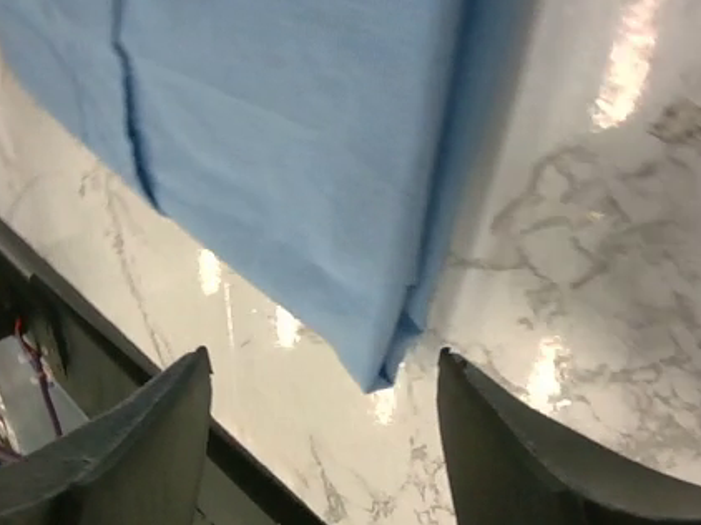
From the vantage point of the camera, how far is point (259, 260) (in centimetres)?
21.4

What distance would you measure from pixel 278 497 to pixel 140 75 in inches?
9.12

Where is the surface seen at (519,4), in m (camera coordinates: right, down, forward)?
(0.035, -0.054, 0.137)

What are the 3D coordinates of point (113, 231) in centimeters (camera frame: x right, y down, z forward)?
(-12.9, -1.7, 35.1)

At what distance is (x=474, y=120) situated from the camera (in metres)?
0.150

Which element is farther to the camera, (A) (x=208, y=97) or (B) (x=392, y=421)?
(B) (x=392, y=421)

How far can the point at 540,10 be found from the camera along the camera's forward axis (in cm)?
13.4

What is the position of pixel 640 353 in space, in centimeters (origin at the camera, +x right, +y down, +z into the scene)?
(6.6, 2.1, 14.9)

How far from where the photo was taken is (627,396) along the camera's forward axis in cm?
15.6

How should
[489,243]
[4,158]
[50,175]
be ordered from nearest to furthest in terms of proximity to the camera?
[489,243] → [50,175] → [4,158]

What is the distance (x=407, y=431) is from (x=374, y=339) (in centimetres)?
6.0

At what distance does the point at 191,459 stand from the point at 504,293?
0.090 meters

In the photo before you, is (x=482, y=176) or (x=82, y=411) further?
(x=82, y=411)

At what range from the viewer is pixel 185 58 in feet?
0.610

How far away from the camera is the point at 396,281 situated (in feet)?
0.555

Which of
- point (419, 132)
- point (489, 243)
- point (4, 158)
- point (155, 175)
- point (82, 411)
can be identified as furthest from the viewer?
point (82, 411)

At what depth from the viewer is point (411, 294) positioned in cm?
17.8

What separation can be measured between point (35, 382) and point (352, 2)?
2.048 feet

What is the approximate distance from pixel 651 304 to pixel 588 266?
0.016m

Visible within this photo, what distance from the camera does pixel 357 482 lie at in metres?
0.266

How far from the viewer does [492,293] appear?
0.174 metres

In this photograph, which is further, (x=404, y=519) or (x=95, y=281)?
(x=95, y=281)

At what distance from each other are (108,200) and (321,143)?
21.5 centimetres
